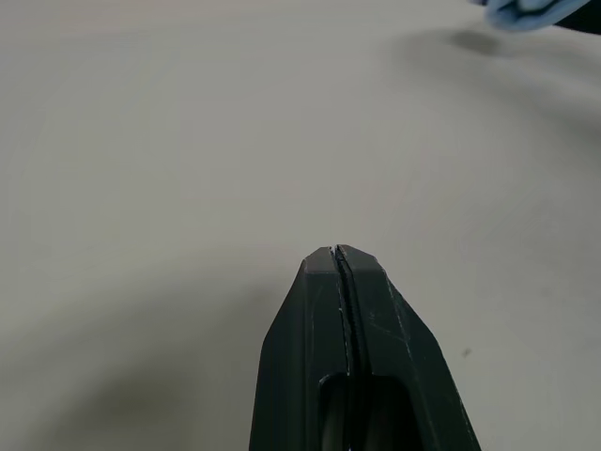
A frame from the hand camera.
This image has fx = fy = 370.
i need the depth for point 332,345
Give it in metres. 0.061 m
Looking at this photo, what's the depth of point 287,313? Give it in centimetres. 6.9 cm
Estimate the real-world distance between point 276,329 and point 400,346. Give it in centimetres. 2.1 cm
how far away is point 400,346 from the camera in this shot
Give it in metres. 0.062 m
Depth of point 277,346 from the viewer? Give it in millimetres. 63 mm
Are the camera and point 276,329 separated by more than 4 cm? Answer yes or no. yes
